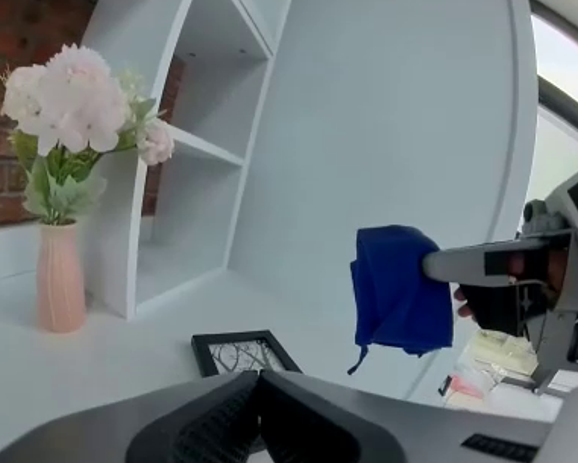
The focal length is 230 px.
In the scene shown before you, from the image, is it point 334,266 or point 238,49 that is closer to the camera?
point 238,49

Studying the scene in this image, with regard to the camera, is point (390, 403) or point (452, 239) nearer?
point (390, 403)

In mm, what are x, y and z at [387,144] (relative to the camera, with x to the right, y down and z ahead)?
(309, -271, 689)

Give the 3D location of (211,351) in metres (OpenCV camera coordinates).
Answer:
(-0.088, 0.139, 0.233)

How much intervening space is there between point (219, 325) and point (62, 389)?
21.2 centimetres

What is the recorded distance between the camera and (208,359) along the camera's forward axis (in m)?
0.215

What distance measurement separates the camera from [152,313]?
0.275 metres

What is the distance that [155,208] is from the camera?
53.1 cm

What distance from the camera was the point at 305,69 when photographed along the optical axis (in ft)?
2.362

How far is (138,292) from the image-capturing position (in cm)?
29.5

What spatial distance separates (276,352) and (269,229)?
1.849ft

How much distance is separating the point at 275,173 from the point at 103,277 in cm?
62.7

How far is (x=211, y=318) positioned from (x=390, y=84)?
827mm

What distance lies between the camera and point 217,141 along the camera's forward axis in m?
0.473

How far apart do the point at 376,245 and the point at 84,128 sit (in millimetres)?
259

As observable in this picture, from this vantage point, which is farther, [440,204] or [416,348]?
[440,204]

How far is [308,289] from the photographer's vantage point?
2.579ft

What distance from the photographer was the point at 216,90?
0.462 metres

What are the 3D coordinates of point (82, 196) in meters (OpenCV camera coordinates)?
(-0.166, -0.033, 0.144)

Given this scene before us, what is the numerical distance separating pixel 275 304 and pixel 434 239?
1.856 ft

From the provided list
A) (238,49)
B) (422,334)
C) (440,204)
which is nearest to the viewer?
(422,334)

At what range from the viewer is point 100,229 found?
23.8 cm

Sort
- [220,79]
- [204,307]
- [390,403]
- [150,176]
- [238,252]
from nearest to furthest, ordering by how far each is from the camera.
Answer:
[390,403] → [204,307] → [220,79] → [150,176] → [238,252]
